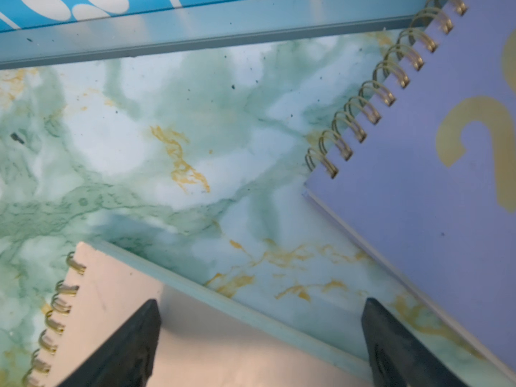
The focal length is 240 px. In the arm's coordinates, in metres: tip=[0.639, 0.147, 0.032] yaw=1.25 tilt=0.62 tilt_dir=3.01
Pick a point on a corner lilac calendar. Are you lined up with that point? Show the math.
Corner lilac calendar: at (474, 188)
Spot straight below the gripper: (258, 304)
Offset right in the picture ≈ 0.078 m
Offset up in the picture ≈ 0.045 m
Picture right, in the arm's axes = (cos(yaw), sin(yaw)) = (cos(1.25), sin(1.25)) = (0.315, 0.949)
Picture up, in the arm's axes = (-sin(yaw), cos(yaw)) = (-0.949, 0.315)
Move = offset right × picture right + offset up × picture up = 0.078 × (0.315, 0.949) + 0.045 × (-0.949, 0.315) = (-0.018, 0.088) m
New position = tip + move = (0.639, 0.147) + (-0.018, 0.088) = (0.621, 0.235) m
Distance to move = √((-0.018)² + 0.088²) = 0.090 m
Lined up (within 0.02 m)? 0.090 ≥ 0.02, so no
